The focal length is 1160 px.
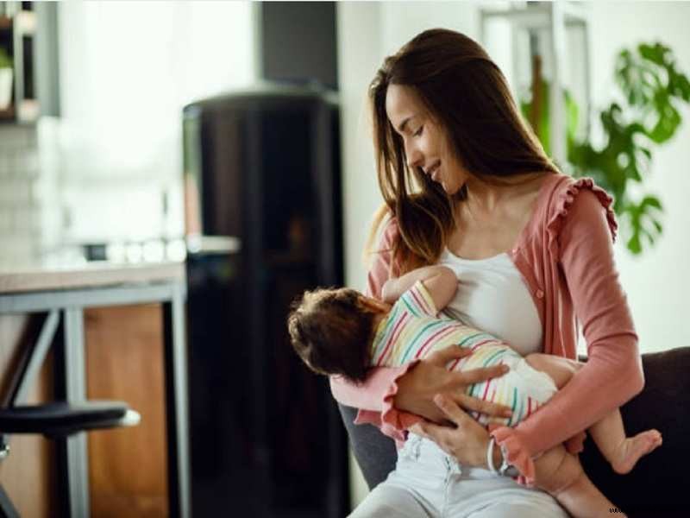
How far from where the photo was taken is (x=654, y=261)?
5.67m

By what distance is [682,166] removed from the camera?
5.57m

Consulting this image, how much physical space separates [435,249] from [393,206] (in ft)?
0.54

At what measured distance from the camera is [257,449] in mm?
3939

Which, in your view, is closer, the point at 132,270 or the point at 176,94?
the point at 132,270

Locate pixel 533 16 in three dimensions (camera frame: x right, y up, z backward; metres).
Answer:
(0.76, 0.97, -4.65)

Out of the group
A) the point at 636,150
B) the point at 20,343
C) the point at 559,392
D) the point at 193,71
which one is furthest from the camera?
the point at 193,71

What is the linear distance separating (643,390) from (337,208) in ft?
6.47

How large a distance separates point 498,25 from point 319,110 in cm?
167

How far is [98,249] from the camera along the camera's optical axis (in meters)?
6.39

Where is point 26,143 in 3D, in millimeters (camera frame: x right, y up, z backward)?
(-1736, 627, -6320)

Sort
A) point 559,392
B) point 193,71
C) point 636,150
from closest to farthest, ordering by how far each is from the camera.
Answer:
point 559,392 → point 636,150 → point 193,71

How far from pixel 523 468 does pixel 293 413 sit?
2230 millimetres

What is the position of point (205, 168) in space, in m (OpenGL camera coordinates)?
(-0.47, 0.30, -3.90)

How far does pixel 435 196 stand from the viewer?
213 centimetres

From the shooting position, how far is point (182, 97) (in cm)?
657

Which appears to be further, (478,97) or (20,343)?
(20,343)

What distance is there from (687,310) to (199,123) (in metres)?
2.77

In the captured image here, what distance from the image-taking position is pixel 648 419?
2.07 meters

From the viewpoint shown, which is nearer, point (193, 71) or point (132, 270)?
point (132, 270)

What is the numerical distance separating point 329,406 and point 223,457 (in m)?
0.42

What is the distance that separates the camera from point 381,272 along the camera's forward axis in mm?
2158

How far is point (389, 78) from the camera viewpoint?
6.63 feet
